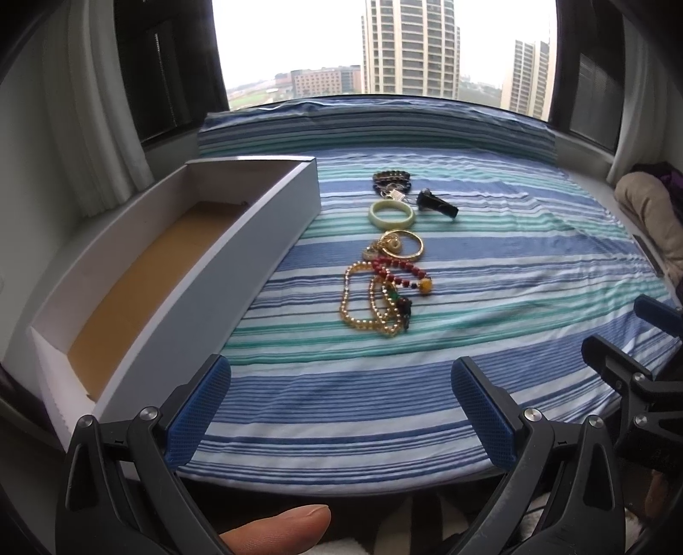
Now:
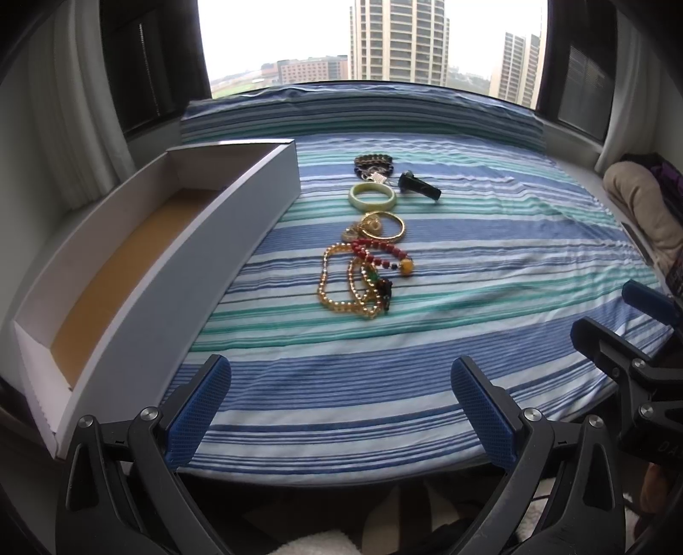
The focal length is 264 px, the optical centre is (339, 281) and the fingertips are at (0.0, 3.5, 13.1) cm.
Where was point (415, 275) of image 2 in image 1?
[434, 294]
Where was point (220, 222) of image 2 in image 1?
[245, 240]
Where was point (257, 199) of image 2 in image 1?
[280, 216]
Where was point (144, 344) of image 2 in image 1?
[169, 358]
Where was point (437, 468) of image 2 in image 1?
[451, 479]
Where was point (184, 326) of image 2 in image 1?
[207, 340]
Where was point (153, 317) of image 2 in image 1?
[179, 332]
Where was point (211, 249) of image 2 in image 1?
[237, 266]
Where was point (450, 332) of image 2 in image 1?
[466, 350]
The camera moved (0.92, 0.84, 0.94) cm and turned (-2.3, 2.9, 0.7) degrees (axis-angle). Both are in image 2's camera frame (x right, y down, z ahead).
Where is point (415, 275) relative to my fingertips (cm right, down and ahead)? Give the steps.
Match in image 1: (434, 294)
Lens distortion: small
With the camera's turn undone = (434, 294) rotated by (2.3, -2.9, -0.7) degrees = (419, 282)
Shift in y = 282 - 275 = 7 px, too small to triangulate
Depth by eye: about 29.6 cm
Right of the camera: about 8.9 cm
Down from the camera: about -0.7 cm
From the fingertips = (right, down, depth) - fingertips = (8.9, -0.7, 29.6) - (0.0, 3.5, 13.1) = (8.9, -4.2, 16.5) cm
Between the fingers? no
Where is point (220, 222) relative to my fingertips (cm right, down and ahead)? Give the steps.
Match in image 1: (245, 240)
Lens distortion: small
With the camera's turn undone = (245, 240) rotated by (2.3, -2.9, -0.7) degrees = (228, 229)
Shift in x = 228 - 220 = 8 px, too small to triangulate
Depth by eye: about 24.9 cm
Right of the camera: about -12.3 cm
Down from the camera: about -6.2 cm
From the fingertips = (right, down, depth) - fingertips = (-12.3, -6.2, 24.9) - (0.0, 3.5, 13.1) = (-12.3, -9.7, 11.8) cm
Between the fingers? no
